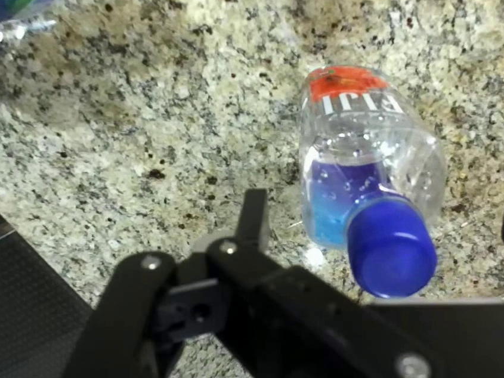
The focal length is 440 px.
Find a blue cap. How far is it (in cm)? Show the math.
Position in the image: (390, 248)
Edges: (350, 265), (428, 233)
Apparent span = √((428 − 350)² + (265 − 233)²) = 84 px
Actual span ≈ 2.9 cm
Depth = focal length × actual span / apparent span = 440 × 2.9 / 84 = 15.2 cm
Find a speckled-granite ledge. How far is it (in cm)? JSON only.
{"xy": [120, 126], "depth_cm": 31.5}
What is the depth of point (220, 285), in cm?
11.1
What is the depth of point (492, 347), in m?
0.084
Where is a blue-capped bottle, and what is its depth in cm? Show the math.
Position in the image: (372, 161)
Edges: (302, 181), (444, 181)
Apparent span = 444 − 302 = 142 px
Actual span ≈ 6.3 cm
Depth = focal length × actual span / apparent span = 440 × 6.3 / 142 = 19.5 cm
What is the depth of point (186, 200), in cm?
34.2
